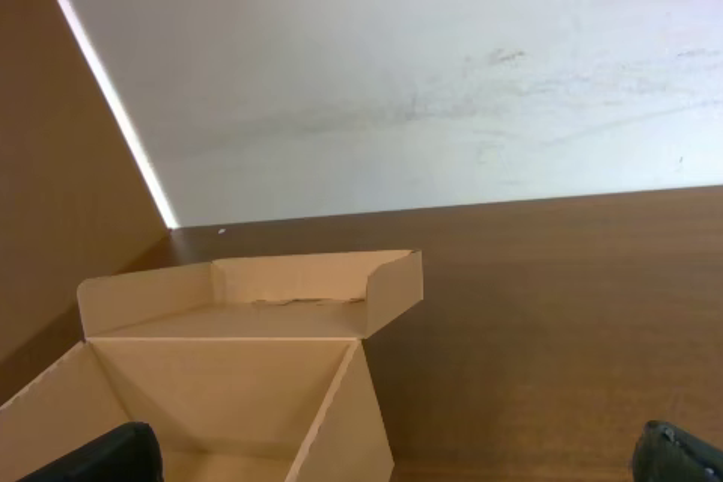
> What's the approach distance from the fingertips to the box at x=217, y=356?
Estimated 171 mm.
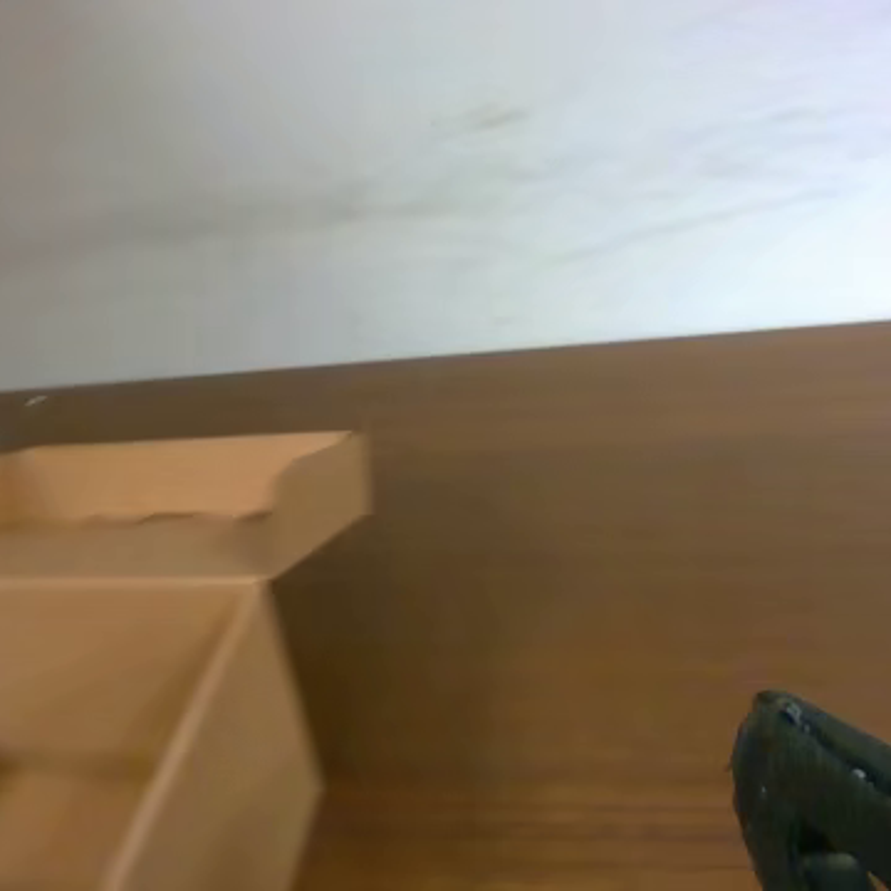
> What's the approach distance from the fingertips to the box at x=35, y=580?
Estimated 168 mm.
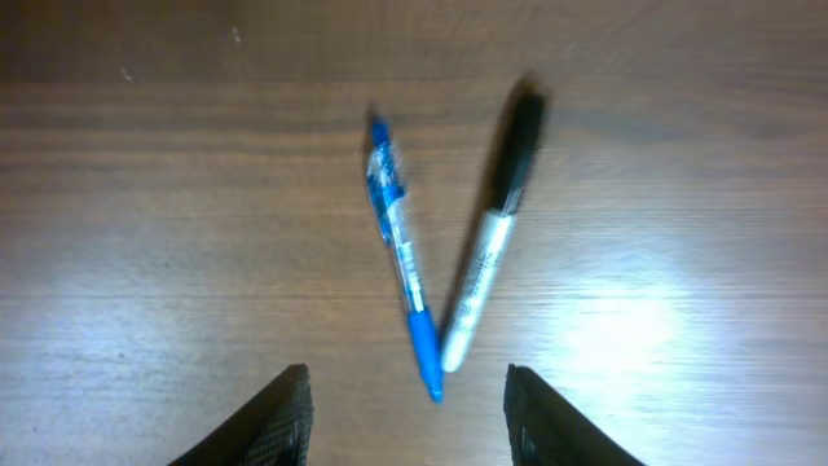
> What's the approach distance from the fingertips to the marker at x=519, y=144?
Estimated 99 mm.
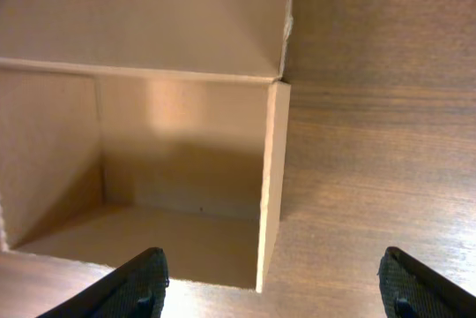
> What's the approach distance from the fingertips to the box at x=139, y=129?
Estimated 194 mm.
